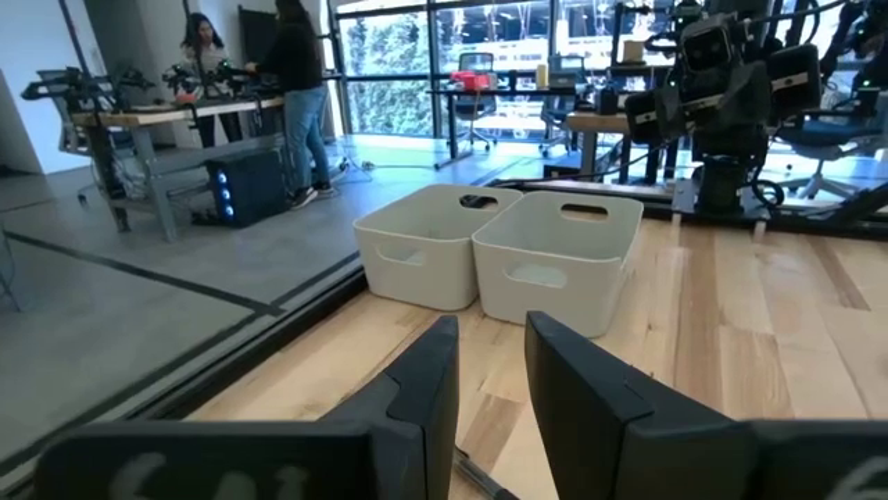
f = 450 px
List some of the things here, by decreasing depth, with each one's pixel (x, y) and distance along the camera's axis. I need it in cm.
- office chair: [471, 109]; 397.4 cm
- red bag: [469, 79]; 369.5 cm
- black computer tower: [247, 188]; 340.3 cm
- office chair: [72, 140]; 332.5 cm
- office chair: [7, 263]; 247.3 cm
- white plastic bin: [416, 249]; 43.9 cm
- white plastic bin: [565, 257]; 37.9 cm

